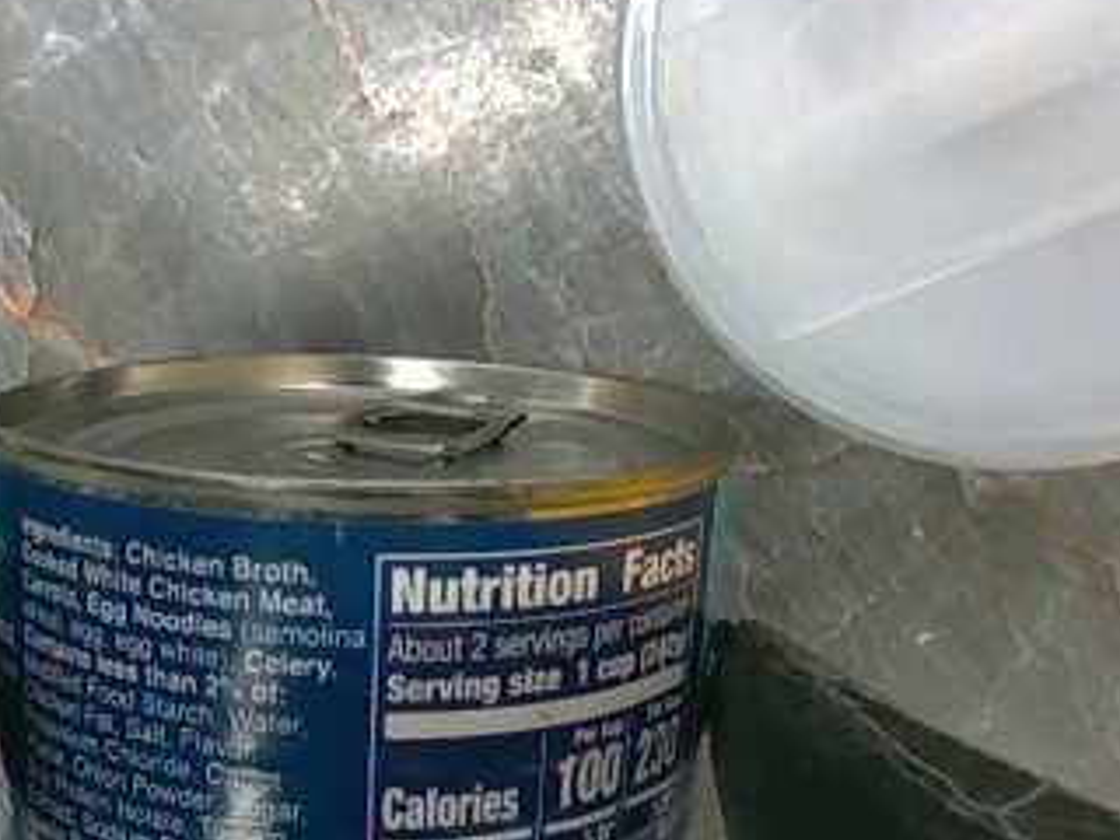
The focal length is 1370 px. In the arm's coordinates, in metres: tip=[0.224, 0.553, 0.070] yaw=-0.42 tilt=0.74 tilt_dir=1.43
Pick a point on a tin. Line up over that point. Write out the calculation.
Tin: at (351, 621)
Where the gripper would land: (346, 666)
Gap right in the picture ≈ 0.008 m
Gap up in the picture ≈ 0.014 m
Picture right, in the arm's axes = (cos(yaw), sin(yaw)) = (cos(-0.42), sin(-0.42)) = (0.913, -0.408)
Picture up, in the arm's axes = (-sin(yaw), cos(yaw)) = (0.408, 0.913)
Move = gap right * picture right + gap up * picture up = 0.008 * (0.913, -0.408) + 0.014 * (0.408, 0.913) = (0.013, 0.010) m
Target = tip + move = (0.224, 0.553) + (0.013, 0.010) = (0.237, 0.563) m
Length of the move = sqrt(0.013^2 + 0.010^2) = 0.016 m
Lined up before the move (within 0.02 m)? 0.016 < 0.02, so yes
